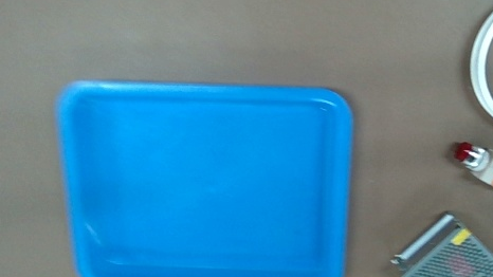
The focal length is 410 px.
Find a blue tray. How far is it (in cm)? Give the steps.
Location: (210, 190)
Opposite edges: (67, 185), (347, 194)
Size in the image = √((347 - 67)² + (194 - 185)²) = 280 px
Physical size ≈ 33.4 cm
Depth = focal length · physical size / size in the image = 410 · 33.4 / 280 = 48.9 cm
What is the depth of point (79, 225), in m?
0.499
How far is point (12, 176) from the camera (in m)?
0.509
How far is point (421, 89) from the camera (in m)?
0.482
